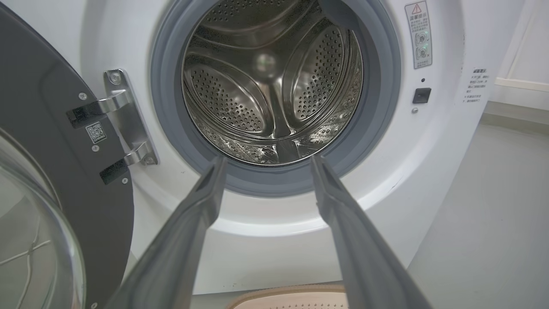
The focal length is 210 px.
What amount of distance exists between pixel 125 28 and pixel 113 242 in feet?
0.859

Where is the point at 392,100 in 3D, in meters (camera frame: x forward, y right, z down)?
(0.303, 0.174, -0.070)

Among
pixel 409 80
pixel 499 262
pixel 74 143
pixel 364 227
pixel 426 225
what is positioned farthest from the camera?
pixel 499 262

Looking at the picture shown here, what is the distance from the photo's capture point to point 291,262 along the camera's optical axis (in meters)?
0.456

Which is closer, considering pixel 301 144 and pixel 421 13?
pixel 421 13

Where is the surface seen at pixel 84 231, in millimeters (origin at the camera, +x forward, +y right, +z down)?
(228, -209, 92)

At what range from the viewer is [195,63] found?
2.031 ft

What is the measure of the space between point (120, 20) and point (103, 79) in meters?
0.077

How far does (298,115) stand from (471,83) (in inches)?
18.94

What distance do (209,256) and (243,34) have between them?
560 mm

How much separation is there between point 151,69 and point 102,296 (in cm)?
28.8

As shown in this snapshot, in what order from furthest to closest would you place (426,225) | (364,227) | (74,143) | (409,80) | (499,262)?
(499,262) > (426,225) > (409,80) > (74,143) > (364,227)

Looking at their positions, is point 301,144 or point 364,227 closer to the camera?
point 364,227

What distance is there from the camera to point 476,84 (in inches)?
10.94

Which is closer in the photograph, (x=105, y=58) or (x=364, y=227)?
(x=364, y=227)

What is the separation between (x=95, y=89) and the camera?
0.259m

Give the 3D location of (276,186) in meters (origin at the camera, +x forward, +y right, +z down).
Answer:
(0.374, 0.007, 0.066)

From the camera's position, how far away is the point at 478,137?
1102mm

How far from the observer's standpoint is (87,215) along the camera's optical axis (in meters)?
0.231

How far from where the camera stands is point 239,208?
0.392 metres

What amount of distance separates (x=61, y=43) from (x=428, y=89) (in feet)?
1.542

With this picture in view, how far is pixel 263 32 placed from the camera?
22.97 inches

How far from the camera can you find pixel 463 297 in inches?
18.89
